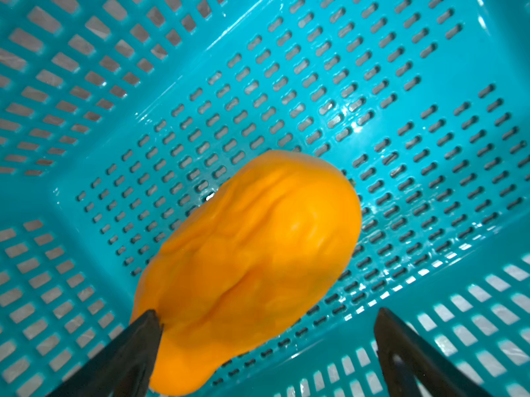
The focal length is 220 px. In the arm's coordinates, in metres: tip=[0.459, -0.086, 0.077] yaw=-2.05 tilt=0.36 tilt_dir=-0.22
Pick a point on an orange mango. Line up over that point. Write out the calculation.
Orange mango: pixel (250, 268)
Where the gripper would land: (268, 320)
Error right in the image ≈ -0.007 m
Error up in the image ≈ 0.024 m
Image right, in the arm's axes = (cos(yaw), sin(yaw)) = (cos(-2.05), sin(-2.05)) = (-0.461, -0.887)
Image up, in the arm's axes = (-sin(yaw), cos(yaw)) = (0.887, -0.461)
Move = error right × image right + error up × image up = -0.007 × (-0.461, -0.887) + 0.024 × (0.887, -0.461) = (0.025, -0.005) m
New position = tip + move = (0.459, -0.086) + (0.025, -0.005) = (0.484, -0.091) m
Distance to move = √(0.025² + (-0.005)²) = 0.025 m
Lined up before the move (within 0.02 m)? 0.025 ≥ 0.02, so no
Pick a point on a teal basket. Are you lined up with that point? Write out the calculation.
Teal basket: pixel (60, 86)
Where the gripper would land: (268, 320)
Error right in the image ≈ -0.101 m
Error up in the image ≈ 0.096 m
Image right, in the arm's axes = (cos(yaw), sin(yaw)) = (cos(-2.05), sin(-2.05)) = (-0.461, -0.887)
Image up, in the arm's axes = (-sin(yaw), cos(yaw)) = (0.887, -0.461)
Move = error right × image right + error up × image up = -0.101 × (-0.461, -0.887) + 0.096 × (0.887, -0.461) = (0.132, 0.045) m
New position = tip + move = (0.459, -0.086) + (0.132, 0.045) = (0.591, -0.041) m
Distance to move = √(0.132² + 0.045²) = 0.139 m
Lined up (within 0.02 m)? 0.139 ≥ 0.02, so no
